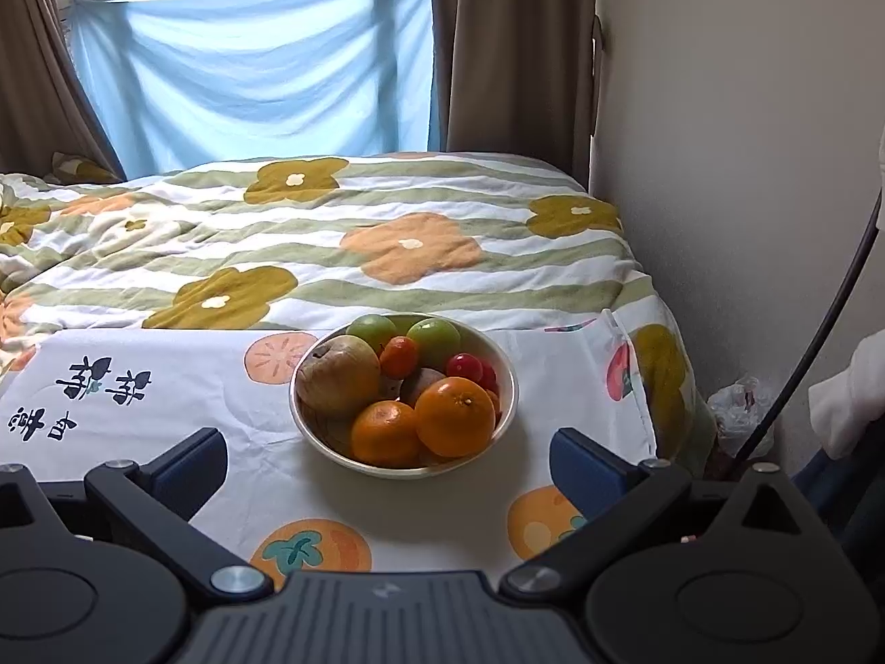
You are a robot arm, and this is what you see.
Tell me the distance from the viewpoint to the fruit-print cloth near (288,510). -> 37.5cm.
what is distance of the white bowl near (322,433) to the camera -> 41.8cm.
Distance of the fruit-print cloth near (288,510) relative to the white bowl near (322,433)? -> 7.3cm.
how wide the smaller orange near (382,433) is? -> 5.2cm.
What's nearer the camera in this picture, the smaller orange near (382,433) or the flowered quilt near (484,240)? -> The smaller orange.
